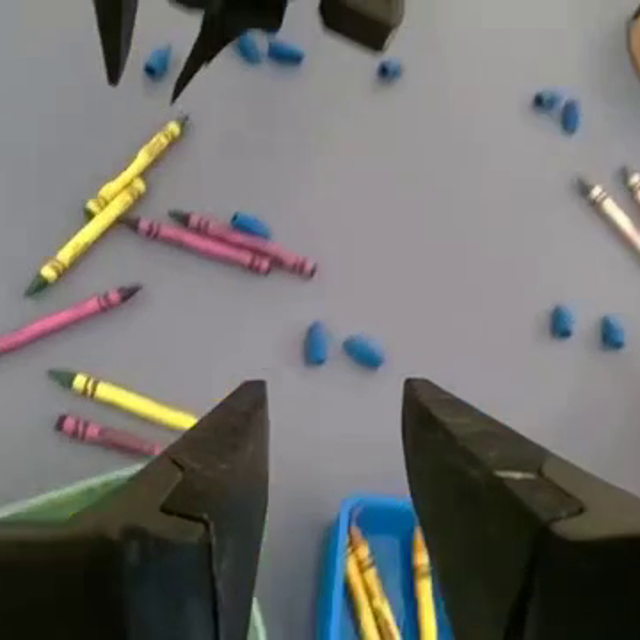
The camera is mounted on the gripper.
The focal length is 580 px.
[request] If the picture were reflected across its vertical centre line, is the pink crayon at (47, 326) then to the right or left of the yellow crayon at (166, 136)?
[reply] right
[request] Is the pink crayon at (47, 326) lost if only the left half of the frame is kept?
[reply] no
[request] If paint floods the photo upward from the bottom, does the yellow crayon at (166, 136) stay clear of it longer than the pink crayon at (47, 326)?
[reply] yes
